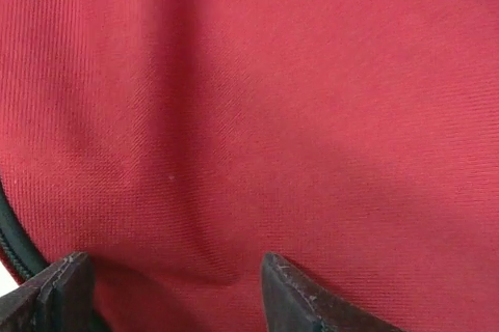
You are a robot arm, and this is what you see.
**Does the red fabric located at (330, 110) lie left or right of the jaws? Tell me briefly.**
With the gripper as reference, the red fabric located at (330, 110) sits to the right.

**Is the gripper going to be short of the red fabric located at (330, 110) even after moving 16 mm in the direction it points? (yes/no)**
yes

